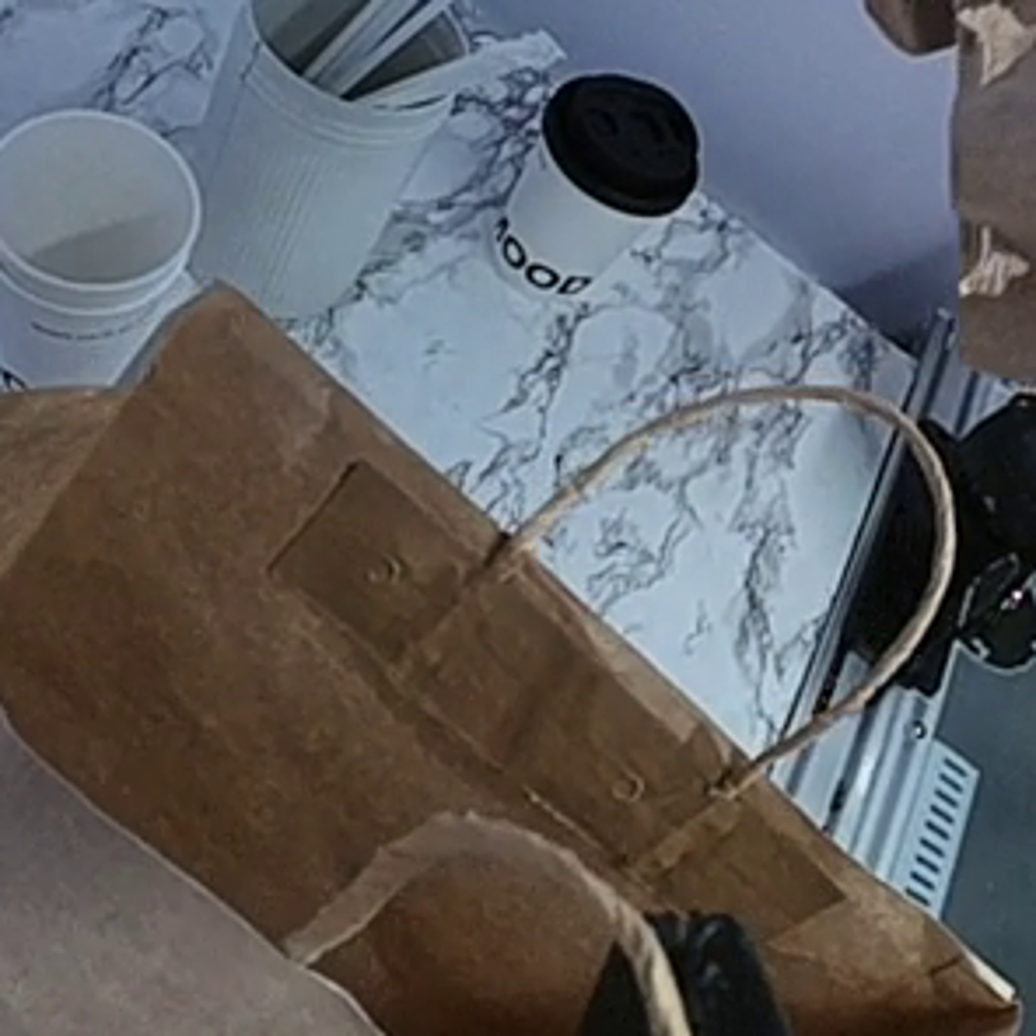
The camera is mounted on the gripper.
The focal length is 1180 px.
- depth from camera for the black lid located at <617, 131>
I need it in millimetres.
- 600mm from the camera.
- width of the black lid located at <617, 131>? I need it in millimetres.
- Looks like 87mm.
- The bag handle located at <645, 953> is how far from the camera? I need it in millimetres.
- I'd say 83mm.
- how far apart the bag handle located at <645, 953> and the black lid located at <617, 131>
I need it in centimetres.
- Estimated: 54.2cm.
